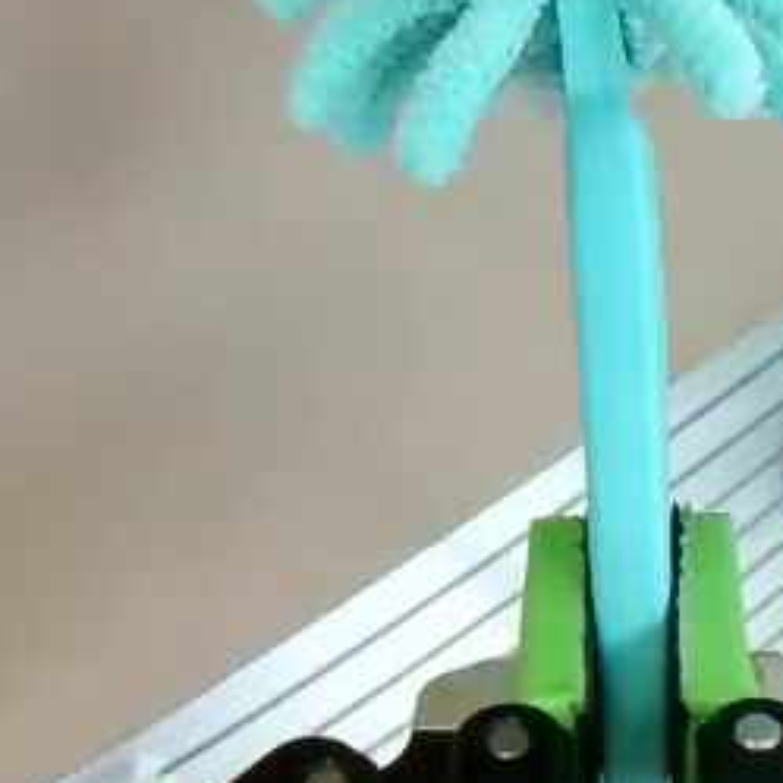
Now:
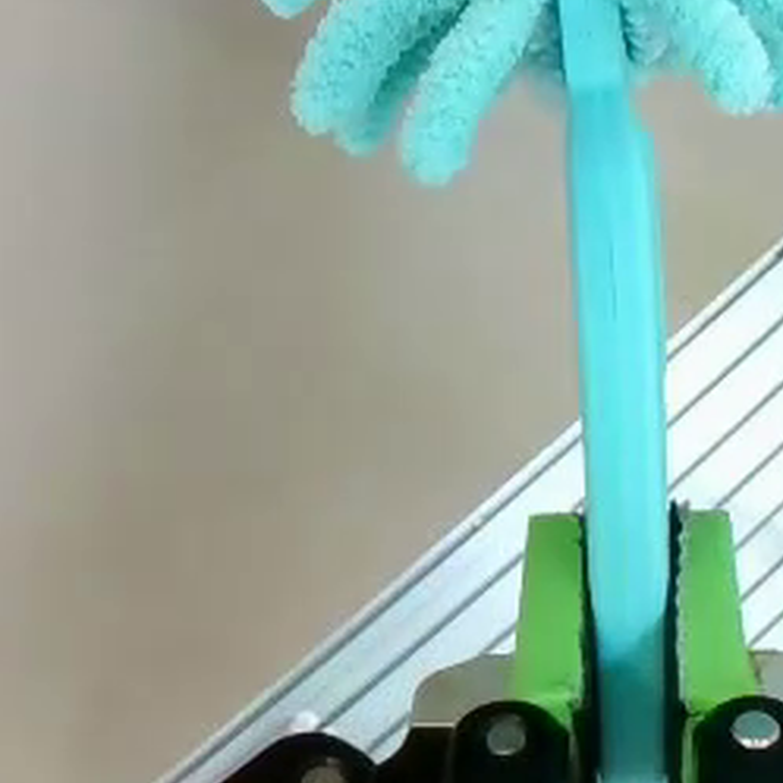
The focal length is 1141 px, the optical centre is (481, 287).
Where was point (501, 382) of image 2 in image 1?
[443, 443]
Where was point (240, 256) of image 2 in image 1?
[237, 278]
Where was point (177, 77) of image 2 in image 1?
[217, 97]
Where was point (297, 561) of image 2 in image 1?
[226, 583]
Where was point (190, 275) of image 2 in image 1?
[187, 286]
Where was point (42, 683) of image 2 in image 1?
out of view
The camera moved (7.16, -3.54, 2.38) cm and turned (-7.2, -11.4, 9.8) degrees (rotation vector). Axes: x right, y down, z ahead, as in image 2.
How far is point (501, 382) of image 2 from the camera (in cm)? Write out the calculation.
In image 1: (443, 443)
Lens distortion: small
Corrected for the turn = (443, 443) rotated by (7.2, 11.4, -9.8) degrees = (685, 285)
Disparity in x = 685 − 501 = 184 px
Pixels from centre = 685 − 481 = 204 px
Depth = (focal length × move right − pixels from centre × move ahead) ÷ disparity = (1141 × 7.16 − 204 × 2.38) ÷ 184 = (8169.56 − 485.52) ÷ 184 = 7684.04 ÷ 184 = 41.8 cm
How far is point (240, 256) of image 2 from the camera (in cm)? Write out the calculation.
In image 1: (237, 278)
Lens distortion: small
Corrected for the turn = (237, 278) rotated by (7.2, 11.4, -9.8) degrees = (456, 158)
Disparity in x = 456 − 240 = 216 px
Pixels from centre = 456 − 481 = -25 px
Depth = (focal length × move right − pixels from centre × move ahead) ÷ disparity = (1141 × 7.16 − (-25) × 2.38) ÷ 216 = (8169.56 − (-59.5)) ÷ 216 = 8229.06 ÷ 216 = 38.1 cm
